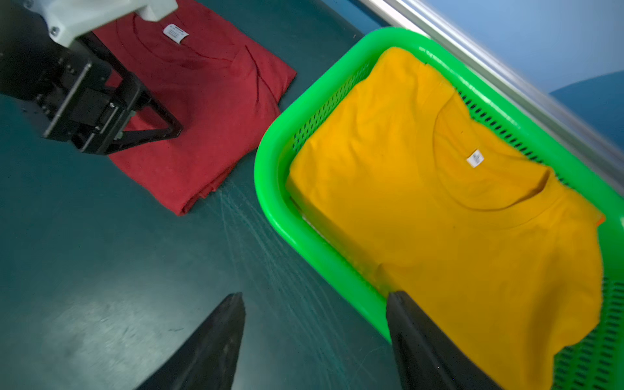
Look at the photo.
Input: I need the distance between the fingertips and the mustard yellow t-shirt at (x=439, y=242). I need it in centimeters. Round it. Answer in JSON.
Output: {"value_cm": 20}
Input: What lateral offset separates the basket at (x=267, y=176) from the gripper's fingertips, in centimeters? Round it. Answer in JSON. Use signs: + is left.
Output: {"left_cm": 4}
Input: How much more must the gripper move forward for its fingers to be level with the basket at (x=267, y=176), in centimeters? Round it. Answer in JSON.
Output: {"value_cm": 11}
